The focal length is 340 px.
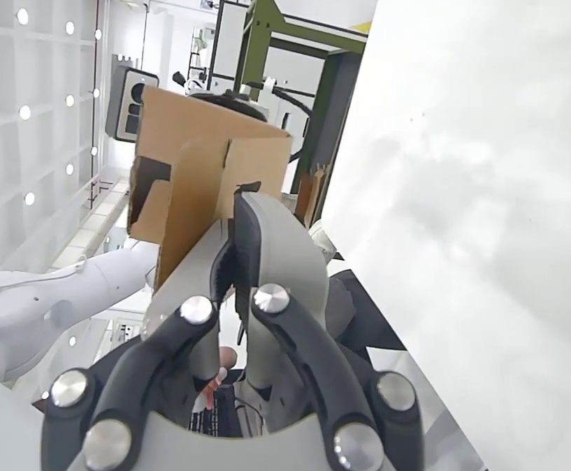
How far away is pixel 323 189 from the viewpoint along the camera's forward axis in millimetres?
1045

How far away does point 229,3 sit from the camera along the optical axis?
1380 millimetres

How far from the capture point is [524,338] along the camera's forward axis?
0.277 meters

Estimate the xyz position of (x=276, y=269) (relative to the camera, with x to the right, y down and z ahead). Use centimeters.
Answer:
(-0.4, 0.9, 9.8)

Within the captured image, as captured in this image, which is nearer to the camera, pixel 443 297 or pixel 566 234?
pixel 566 234

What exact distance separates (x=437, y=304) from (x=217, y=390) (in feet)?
2.102

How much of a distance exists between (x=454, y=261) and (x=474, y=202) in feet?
0.204

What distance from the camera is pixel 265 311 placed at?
83 mm

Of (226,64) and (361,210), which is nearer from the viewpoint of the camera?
(361,210)

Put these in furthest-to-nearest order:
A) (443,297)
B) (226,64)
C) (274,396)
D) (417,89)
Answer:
(226,64), (417,89), (443,297), (274,396)

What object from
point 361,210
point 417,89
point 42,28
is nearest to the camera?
point 417,89

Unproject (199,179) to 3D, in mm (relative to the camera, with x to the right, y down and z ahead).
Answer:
(-34, -22, 124)

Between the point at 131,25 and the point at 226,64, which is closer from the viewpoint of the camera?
the point at 226,64

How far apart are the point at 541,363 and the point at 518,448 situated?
71 mm

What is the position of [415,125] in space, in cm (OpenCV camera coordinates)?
(16.3, -14.2, 43.3)

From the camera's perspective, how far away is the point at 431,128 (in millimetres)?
403

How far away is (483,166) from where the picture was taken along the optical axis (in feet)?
1.076

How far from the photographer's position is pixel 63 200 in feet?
16.470

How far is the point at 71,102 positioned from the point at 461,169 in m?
6.143

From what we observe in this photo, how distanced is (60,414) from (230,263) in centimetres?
6.2

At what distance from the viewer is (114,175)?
5.660 m

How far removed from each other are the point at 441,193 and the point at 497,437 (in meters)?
0.233

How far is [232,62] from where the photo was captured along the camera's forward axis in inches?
57.28
